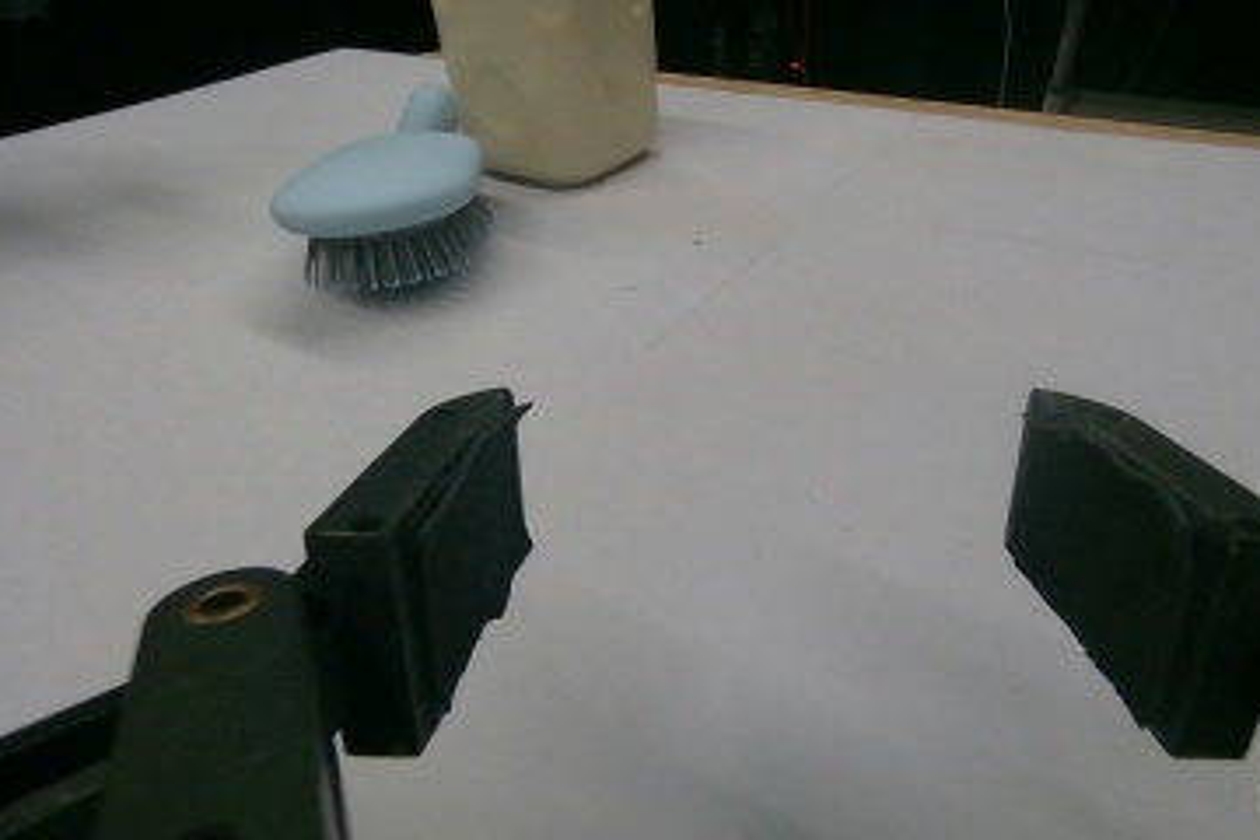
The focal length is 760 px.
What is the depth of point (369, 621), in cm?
6.8
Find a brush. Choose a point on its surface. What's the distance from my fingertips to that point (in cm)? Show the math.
Where the fingertips would meet: pixel (765, 464), depth ≈ 11.2 cm
Brush: pixel (383, 204), depth ≈ 24.8 cm
Ahead = object depth − fingertip depth = 24.8 − 11.2 = 13.6 cm
Right of the fingertips ≈ -11.4 cm
Down from the fingertips ≈ -7.7 cm
Total distance = √(ahead² + right² + down²) = √(13.6² + (-11.4)² + (-7.7)²) = 19.3 cm
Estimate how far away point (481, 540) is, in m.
0.085
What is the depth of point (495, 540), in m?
0.090
